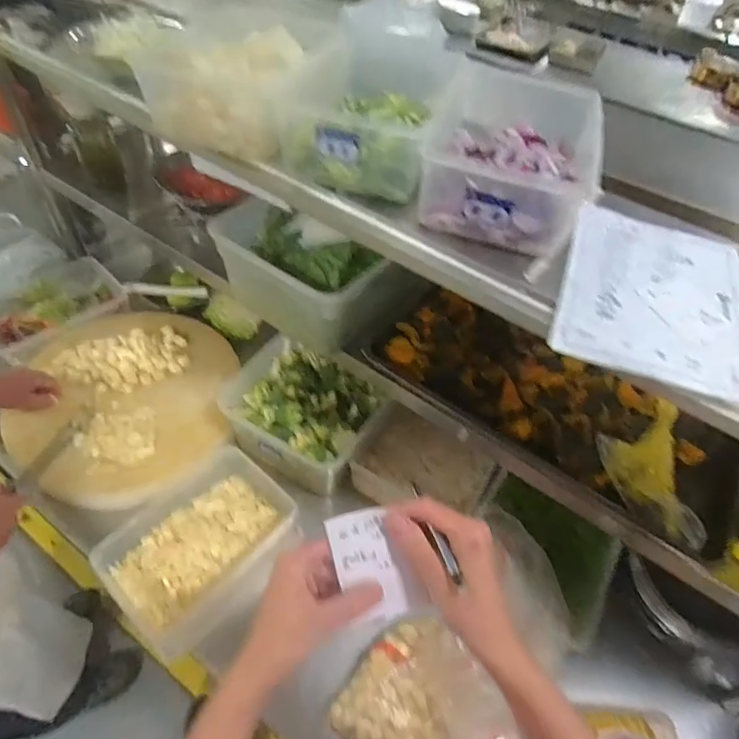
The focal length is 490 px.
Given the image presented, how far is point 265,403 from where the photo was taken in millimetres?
988

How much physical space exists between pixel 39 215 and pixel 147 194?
3.069 feet

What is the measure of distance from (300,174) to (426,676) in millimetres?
770

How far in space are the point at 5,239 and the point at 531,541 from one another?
4.997 feet

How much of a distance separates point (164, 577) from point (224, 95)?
0.761 m

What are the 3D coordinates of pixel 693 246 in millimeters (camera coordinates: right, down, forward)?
(423, -161, 630)

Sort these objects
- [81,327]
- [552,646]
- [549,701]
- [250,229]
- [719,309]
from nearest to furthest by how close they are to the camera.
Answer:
[549,701]
[719,309]
[552,646]
[250,229]
[81,327]

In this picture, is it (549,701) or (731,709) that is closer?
(549,701)

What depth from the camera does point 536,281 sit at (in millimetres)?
565

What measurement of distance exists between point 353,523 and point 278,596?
8.7 centimetres

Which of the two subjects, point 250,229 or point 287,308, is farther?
point 250,229

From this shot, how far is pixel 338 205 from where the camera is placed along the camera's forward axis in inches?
25.60

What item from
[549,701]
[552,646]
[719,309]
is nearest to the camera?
[549,701]

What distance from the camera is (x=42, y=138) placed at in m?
1.202

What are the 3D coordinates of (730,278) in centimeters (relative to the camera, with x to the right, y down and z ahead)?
(44.6, -11.2, 59.6)

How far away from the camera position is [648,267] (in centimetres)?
59.3

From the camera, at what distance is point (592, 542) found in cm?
87.7

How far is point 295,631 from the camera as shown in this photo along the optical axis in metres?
0.424

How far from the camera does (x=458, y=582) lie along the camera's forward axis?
0.397 metres

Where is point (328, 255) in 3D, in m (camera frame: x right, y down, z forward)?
(-0.068, -0.192, 0.814)

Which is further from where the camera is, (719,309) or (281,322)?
(281,322)

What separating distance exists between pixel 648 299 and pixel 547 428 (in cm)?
27.2

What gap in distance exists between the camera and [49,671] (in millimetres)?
1034
